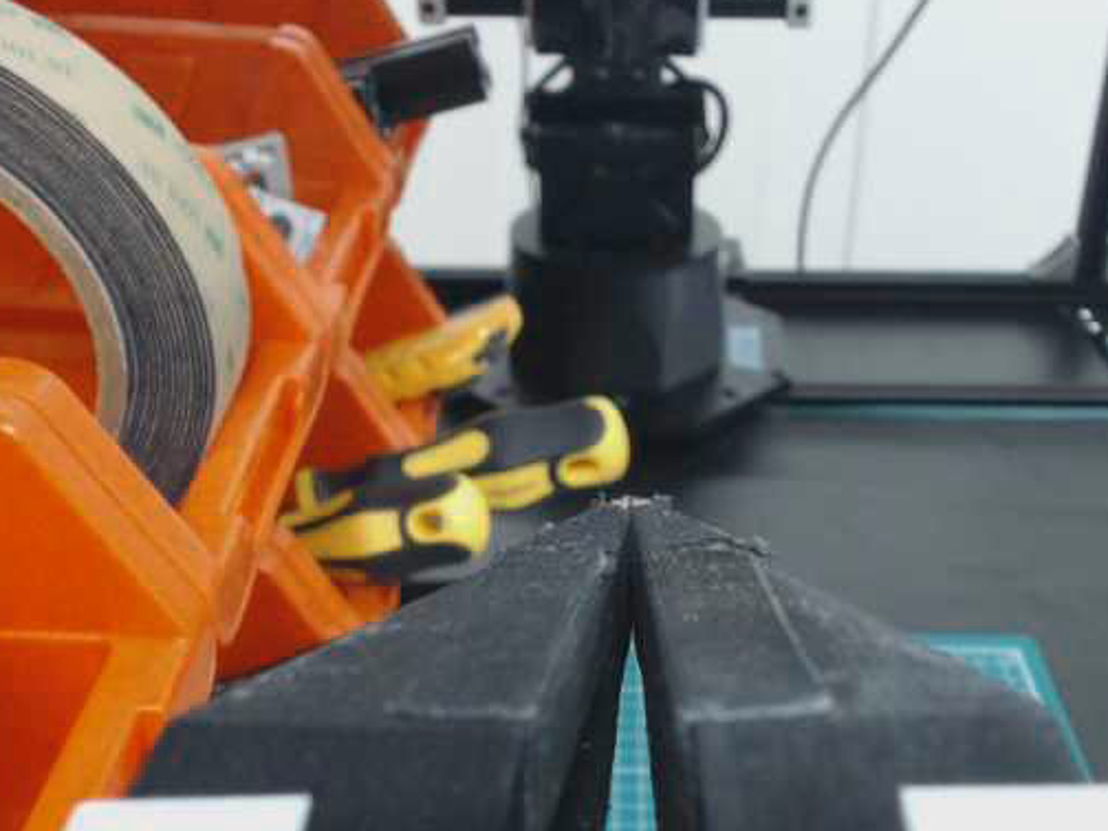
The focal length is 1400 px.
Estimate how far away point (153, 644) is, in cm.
20.6
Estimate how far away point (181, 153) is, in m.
0.242
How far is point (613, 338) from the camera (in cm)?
72.5
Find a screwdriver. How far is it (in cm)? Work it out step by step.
Pixel: (529, 452)
Endpoints: (297, 492), (628, 442)
Span in the image = sqrt((628 - 297)**2 + (492 - 442)**2) = 335 px
Actual span ~ 9.5 cm
Depth = focal length * actual span / span in the image = 1400 * 9.5 / 335 = 39.7 cm
